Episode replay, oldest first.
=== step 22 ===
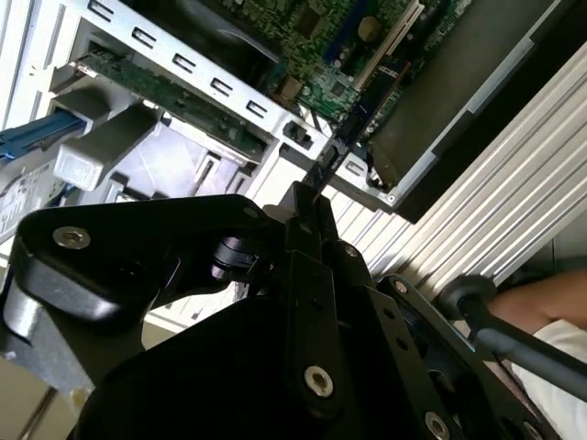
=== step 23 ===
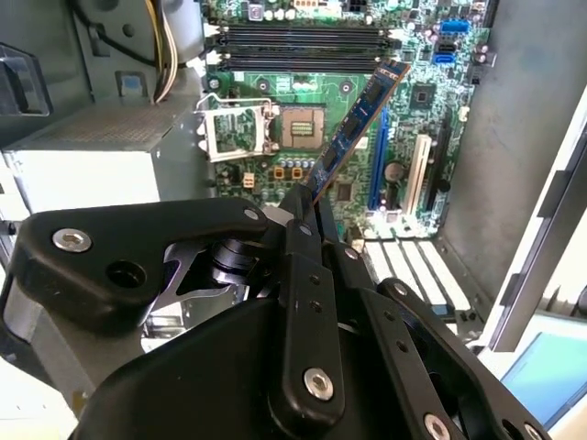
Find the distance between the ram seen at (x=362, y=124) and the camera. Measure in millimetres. 143
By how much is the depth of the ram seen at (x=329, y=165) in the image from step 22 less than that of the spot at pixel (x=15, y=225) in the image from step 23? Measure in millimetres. 67
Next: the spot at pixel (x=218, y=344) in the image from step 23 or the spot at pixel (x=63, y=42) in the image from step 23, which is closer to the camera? spot at pixel (x=218, y=344) in the image from step 23
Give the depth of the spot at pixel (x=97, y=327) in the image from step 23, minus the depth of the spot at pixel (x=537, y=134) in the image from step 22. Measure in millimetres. -326
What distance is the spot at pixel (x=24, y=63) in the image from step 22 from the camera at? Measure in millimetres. 343
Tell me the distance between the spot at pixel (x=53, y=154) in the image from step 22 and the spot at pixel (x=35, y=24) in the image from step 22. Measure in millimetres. 125
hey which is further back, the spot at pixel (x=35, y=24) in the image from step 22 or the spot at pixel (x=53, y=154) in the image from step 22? spot at pixel (x=53, y=154) in the image from step 22
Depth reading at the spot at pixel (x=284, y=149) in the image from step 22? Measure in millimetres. 255
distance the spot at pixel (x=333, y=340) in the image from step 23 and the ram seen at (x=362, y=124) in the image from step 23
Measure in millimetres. 94
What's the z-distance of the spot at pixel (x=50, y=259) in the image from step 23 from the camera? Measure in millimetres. 64
